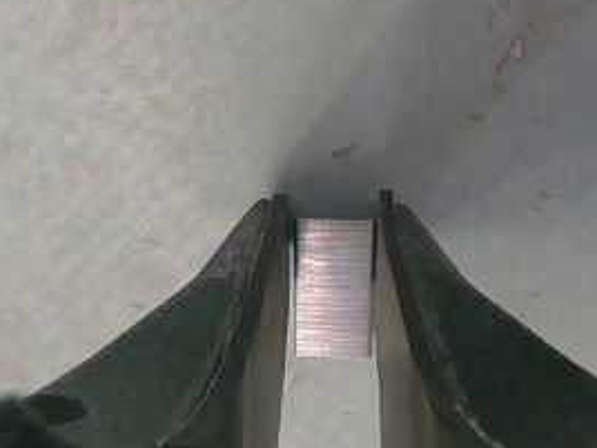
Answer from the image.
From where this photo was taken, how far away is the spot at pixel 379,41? Estimated at 13.7 cm.
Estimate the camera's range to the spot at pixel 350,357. I'd say 16.5 cm.
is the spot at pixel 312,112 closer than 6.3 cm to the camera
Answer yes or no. no
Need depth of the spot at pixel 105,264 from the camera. Depth: 16.0 cm.
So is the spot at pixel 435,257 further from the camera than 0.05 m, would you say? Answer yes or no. yes
